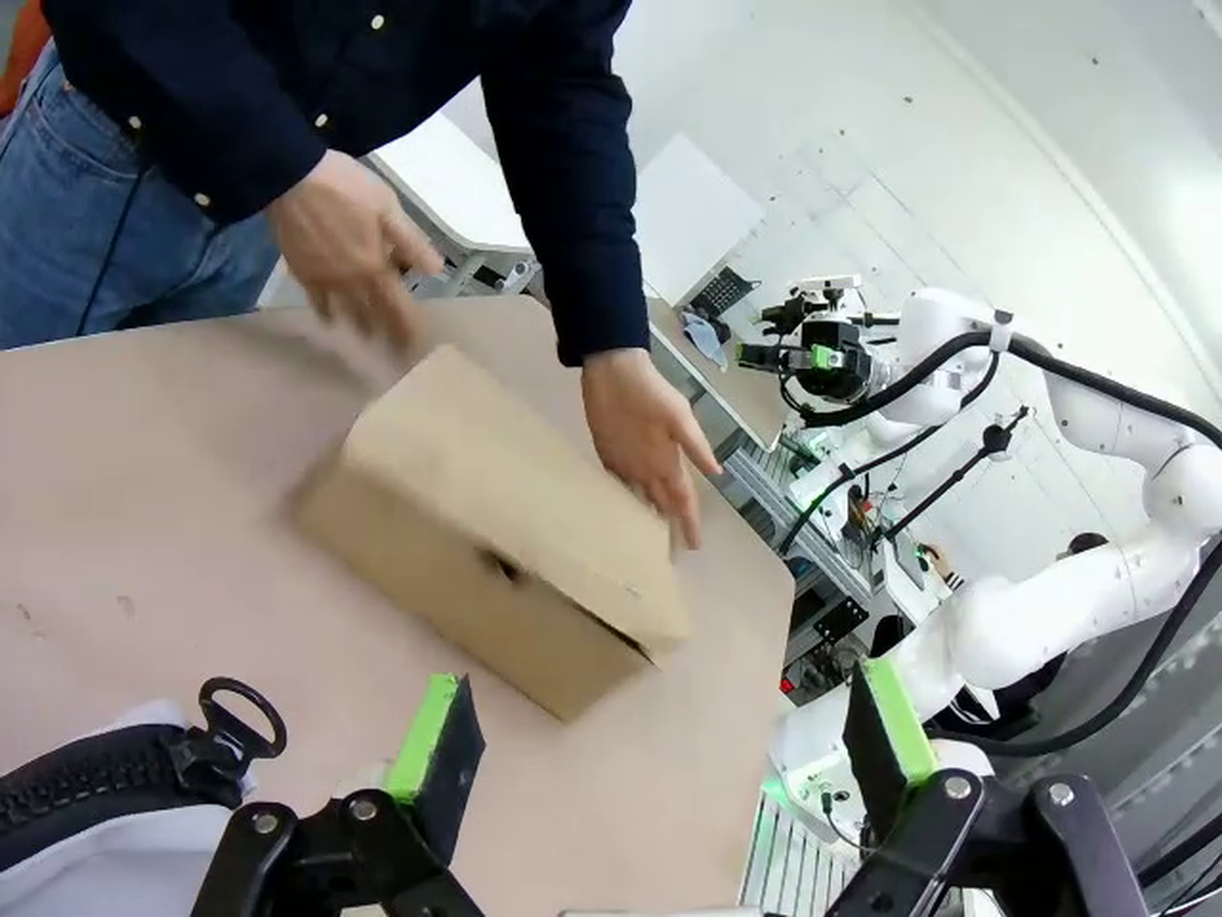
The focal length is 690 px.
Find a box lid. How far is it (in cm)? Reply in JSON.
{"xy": [447, 438], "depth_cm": 45.4}
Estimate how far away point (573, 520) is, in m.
0.484
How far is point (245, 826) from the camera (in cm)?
8.7
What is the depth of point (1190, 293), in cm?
242.8
